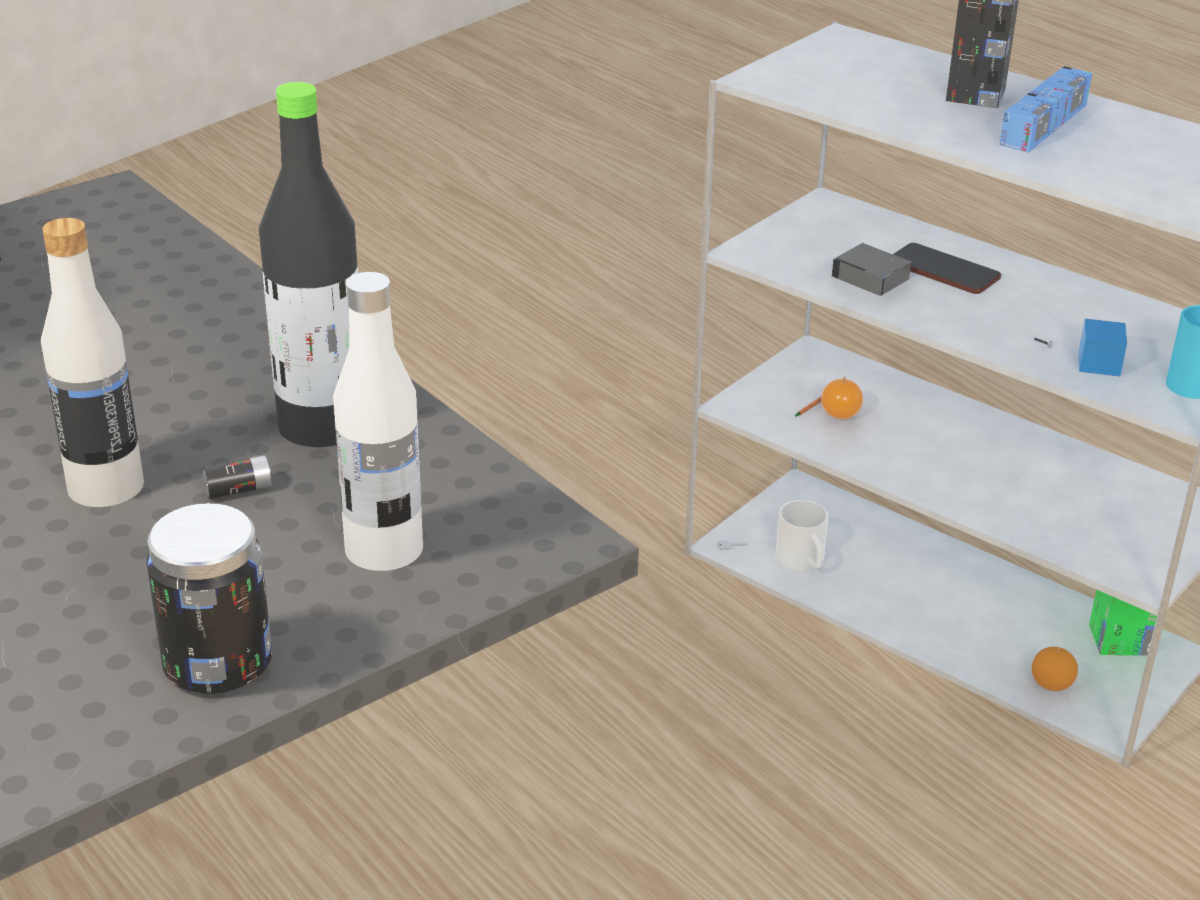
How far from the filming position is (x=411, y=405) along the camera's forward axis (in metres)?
1.30

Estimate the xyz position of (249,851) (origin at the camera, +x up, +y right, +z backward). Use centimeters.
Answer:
(-52.4, -45.7, -233.6)

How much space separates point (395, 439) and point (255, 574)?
0.507 feet

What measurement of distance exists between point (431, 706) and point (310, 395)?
1.18 m

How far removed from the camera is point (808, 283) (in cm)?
252.8

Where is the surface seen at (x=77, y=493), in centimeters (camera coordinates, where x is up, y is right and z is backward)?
(-3.4, -41.4, -141.8)

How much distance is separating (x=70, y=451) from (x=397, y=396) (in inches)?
11.49

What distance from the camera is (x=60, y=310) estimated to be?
4.387ft

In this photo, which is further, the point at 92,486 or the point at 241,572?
the point at 92,486

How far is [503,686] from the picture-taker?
2.62 m

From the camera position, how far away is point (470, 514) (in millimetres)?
1420

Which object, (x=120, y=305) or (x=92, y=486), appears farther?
(x=120, y=305)

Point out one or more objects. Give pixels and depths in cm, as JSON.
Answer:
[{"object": "bottle", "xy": [87, 377], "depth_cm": 135.6}, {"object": "battery", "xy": [236, 477], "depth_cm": 142.2}]

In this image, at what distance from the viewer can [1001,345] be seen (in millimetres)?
2391

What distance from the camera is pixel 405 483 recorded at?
1.32m

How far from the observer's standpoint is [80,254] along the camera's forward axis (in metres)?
1.32

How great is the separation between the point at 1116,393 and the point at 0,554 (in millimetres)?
1461

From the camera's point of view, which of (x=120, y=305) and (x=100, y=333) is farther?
(x=120, y=305)
